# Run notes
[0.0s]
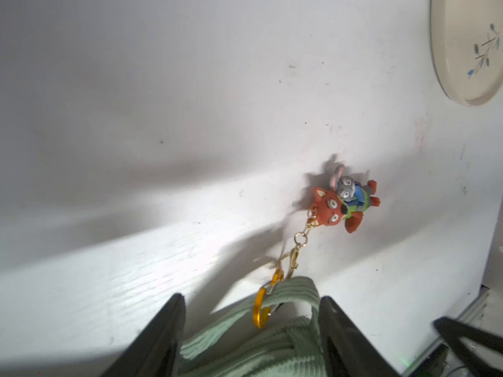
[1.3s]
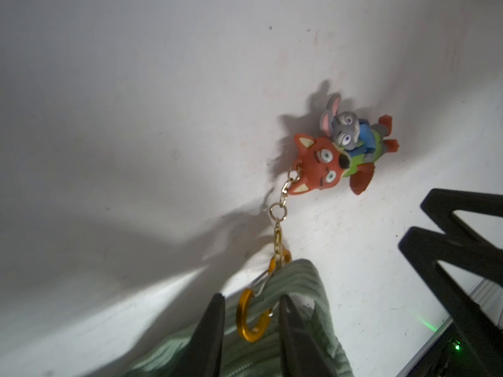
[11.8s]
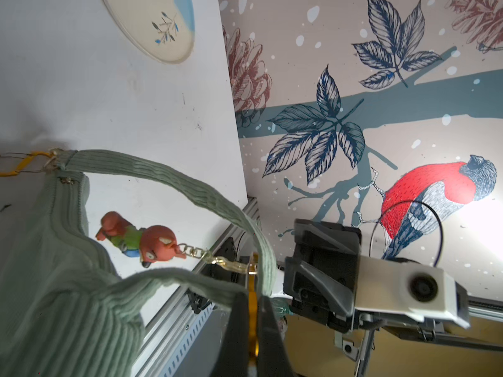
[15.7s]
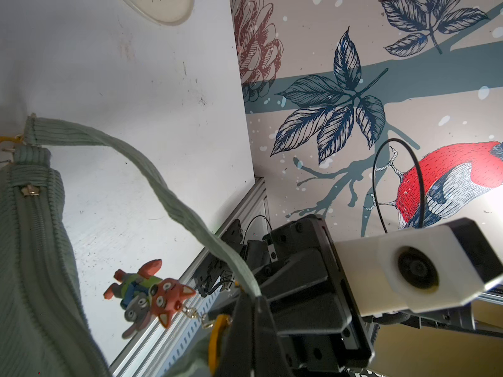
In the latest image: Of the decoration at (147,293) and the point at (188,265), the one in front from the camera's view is the decoration at (147,293).
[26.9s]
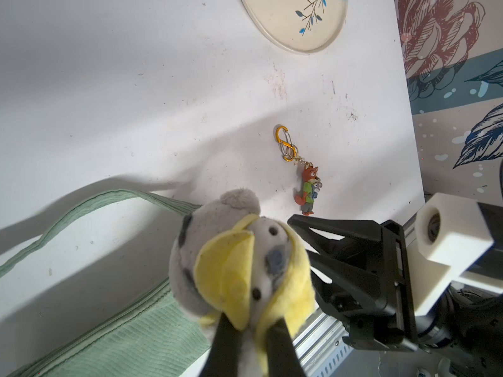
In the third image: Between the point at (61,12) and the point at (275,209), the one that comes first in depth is the point at (61,12).
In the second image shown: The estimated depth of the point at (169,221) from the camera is 9 cm.
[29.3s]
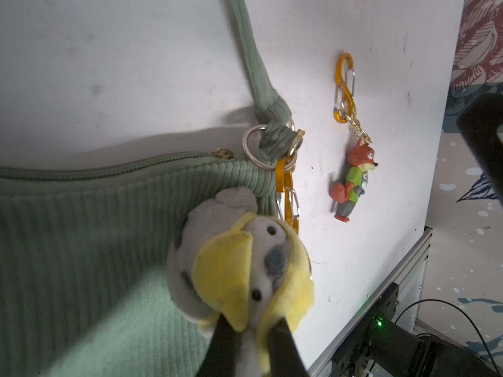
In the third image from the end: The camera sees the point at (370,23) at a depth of 47 cm.
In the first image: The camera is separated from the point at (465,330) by 15 cm.
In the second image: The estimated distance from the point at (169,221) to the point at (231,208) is 3 cm.
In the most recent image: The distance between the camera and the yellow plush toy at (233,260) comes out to 8 cm.
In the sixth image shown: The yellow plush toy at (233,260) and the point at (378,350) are 37 cm apart.
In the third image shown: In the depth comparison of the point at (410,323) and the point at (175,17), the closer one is the point at (410,323).
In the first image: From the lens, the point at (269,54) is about 13 cm away.
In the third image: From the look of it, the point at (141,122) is 35 cm from the camera.
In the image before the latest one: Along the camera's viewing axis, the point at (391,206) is 47 cm out.
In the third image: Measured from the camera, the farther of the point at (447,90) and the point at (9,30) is the point at (447,90).
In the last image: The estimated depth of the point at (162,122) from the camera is 10 cm.
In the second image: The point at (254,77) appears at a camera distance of 9 cm.
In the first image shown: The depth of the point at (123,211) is 11 cm.
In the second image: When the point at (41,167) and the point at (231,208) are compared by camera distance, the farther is the point at (231,208).
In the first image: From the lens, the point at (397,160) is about 22 cm away.
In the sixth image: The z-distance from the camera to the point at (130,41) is 9 cm.
